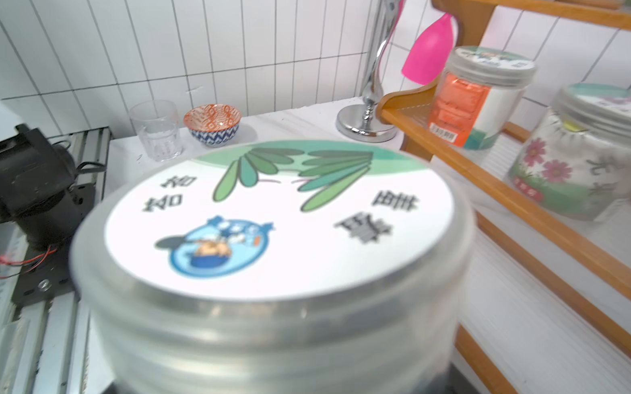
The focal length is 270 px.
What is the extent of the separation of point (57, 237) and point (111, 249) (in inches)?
16.19

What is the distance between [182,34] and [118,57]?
0.457 feet

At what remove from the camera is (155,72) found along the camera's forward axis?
1.858 ft

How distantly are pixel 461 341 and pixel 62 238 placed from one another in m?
0.510

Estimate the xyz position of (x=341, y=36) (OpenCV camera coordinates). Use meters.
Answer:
(0.068, -0.418, 0.744)

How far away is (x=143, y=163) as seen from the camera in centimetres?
50.0

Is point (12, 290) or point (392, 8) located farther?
point (392, 8)

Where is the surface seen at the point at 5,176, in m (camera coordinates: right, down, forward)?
(-0.333, -0.020, 0.259)

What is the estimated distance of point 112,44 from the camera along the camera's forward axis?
1.638 ft

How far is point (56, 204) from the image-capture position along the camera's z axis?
0.317 m

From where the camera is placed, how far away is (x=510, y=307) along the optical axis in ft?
1.203

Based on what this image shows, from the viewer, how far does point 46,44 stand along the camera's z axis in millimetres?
449

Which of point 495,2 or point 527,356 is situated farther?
point 527,356

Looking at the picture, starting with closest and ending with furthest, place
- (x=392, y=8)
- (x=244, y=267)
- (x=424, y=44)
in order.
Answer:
1. (x=244, y=267)
2. (x=392, y=8)
3. (x=424, y=44)

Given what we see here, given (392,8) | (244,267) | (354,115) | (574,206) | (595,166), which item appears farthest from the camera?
(354,115)

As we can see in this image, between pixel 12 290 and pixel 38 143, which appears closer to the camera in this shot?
pixel 38 143

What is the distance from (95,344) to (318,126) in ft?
1.799

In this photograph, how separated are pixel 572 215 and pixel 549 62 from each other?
366mm

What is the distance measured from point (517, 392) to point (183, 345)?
374 millimetres

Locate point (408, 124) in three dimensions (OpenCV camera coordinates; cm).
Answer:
(11.8, -8.9, 35.8)

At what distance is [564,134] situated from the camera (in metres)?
0.239

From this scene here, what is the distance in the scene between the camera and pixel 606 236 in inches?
9.97

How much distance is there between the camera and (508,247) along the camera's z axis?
0.430m
